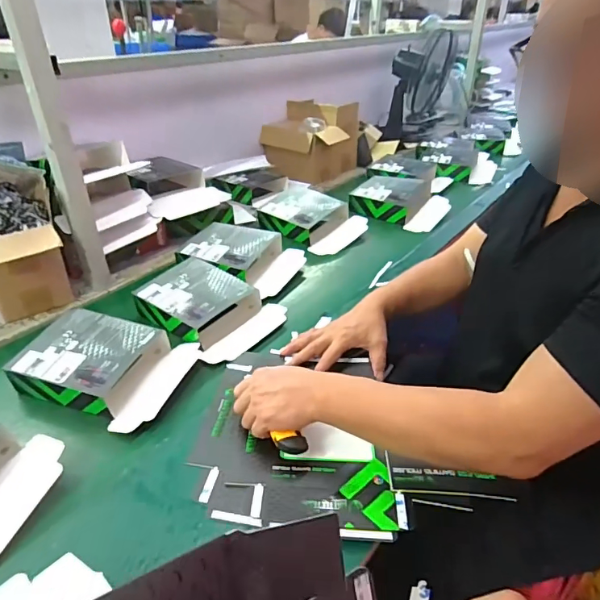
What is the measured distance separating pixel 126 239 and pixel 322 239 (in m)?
0.475

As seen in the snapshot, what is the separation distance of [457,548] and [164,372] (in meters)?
0.508

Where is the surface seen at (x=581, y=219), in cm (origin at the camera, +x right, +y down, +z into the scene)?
(36.7, -10.5, 59.8)

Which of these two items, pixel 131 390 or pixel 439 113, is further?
pixel 439 113

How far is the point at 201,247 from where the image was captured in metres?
1.031

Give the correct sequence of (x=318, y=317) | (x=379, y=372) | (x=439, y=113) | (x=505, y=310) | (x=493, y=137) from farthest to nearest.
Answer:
(x=439, y=113) → (x=493, y=137) → (x=318, y=317) → (x=379, y=372) → (x=505, y=310)

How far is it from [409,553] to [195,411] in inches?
15.01

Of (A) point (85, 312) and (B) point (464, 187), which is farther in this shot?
(B) point (464, 187)

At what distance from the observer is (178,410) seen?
0.683m

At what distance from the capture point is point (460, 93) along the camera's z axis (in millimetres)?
2449

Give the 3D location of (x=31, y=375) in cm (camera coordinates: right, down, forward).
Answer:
(-40.1, 11.3, 68.5)

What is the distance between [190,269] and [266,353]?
266 mm

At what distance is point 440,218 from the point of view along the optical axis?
4.250ft

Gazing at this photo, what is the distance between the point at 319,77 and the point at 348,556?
5.381 ft

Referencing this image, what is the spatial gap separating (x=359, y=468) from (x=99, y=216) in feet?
2.398

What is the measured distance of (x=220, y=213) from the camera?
49.15 inches

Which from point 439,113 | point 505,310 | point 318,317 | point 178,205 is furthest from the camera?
point 439,113

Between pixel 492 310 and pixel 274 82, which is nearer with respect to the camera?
pixel 492 310

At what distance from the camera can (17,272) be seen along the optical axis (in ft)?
2.784

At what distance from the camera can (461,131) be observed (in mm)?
2038

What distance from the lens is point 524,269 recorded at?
671mm

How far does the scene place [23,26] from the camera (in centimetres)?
71.7

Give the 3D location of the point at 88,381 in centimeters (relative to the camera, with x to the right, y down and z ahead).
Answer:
(-31.7, 12.3, 68.6)
